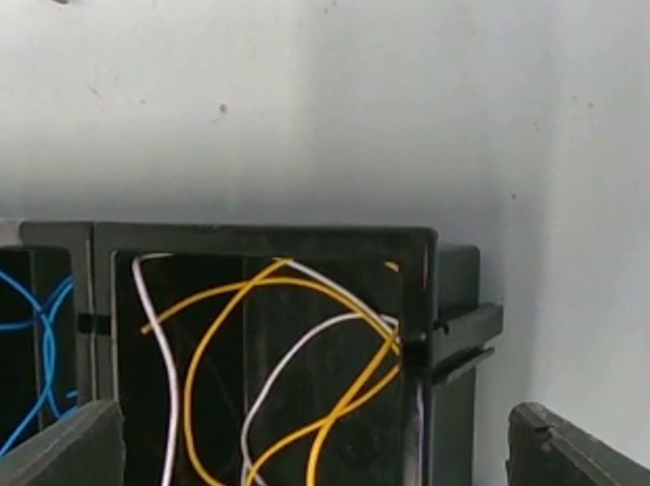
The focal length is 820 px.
In terms of distance to the camera, which is greater: the spot at pixel [246, 371] or the spot at pixel [546, 51]? Tell me briefly.
Answer:
I'd go with the spot at pixel [246, 371].
Can you tell how far the spot at pixel [560, 317] is from the camera? A rough figure will do. Tell me briefly.
Answer:
It's 28 centimeters away.
What's the depth of the spot at pixel [231, 288] in this frame? A rough figure will do. Tell me briefly.
Answer:
That's 31 centimeters.
The spot at pixel [575, 254] — depth? A rough figure will do. Tell me briefly.
Answer:
About 28 centimeters.
